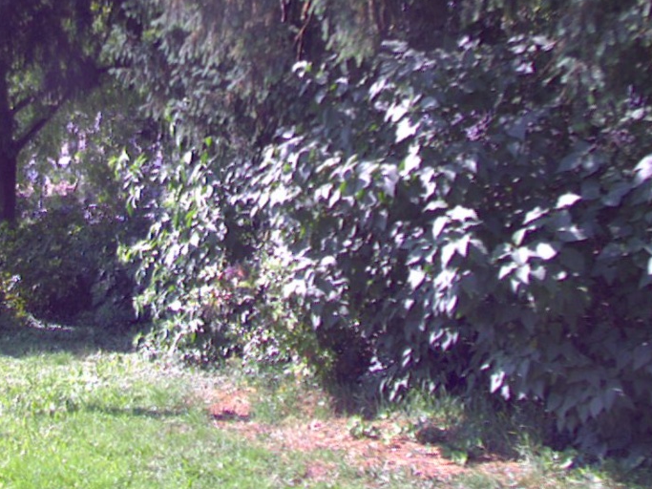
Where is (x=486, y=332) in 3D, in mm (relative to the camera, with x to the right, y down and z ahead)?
(744, 409, 4845)

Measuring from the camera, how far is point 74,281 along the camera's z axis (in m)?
10.5

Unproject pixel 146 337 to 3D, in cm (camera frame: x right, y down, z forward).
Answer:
(-183, 92, 958)

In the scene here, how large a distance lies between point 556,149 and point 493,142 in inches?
12.1

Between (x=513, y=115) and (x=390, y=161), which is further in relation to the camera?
(x=390, y=161)

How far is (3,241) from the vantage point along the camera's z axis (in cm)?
1342

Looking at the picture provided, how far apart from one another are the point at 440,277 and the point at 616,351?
96 cm

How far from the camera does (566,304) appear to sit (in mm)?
4157

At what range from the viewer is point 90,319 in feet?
36.3

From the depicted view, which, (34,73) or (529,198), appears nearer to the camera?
(529,198)

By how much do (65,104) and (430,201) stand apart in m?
7.84

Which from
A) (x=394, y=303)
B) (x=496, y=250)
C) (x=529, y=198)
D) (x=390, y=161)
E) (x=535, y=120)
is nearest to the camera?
(x=496, y=250)

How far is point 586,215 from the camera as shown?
4.28 meters

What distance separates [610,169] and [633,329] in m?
0.67

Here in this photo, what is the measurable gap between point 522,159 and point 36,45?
805cm

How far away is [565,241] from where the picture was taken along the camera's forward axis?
14.2 feet

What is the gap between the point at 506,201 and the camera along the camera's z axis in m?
4.56

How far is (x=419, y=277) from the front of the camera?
5511mm

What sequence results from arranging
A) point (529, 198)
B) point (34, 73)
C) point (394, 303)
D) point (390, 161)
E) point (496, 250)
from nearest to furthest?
point (496, 250) → point (529, 198) → point (390, 161) → point (394, 303) → point (34, 73)

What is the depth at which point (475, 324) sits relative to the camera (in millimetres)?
4895

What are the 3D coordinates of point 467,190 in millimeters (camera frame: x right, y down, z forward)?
(594, -231, 4336)

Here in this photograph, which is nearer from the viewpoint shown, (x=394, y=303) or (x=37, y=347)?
(x=394, y=303)

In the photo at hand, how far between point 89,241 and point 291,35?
27.4 ft
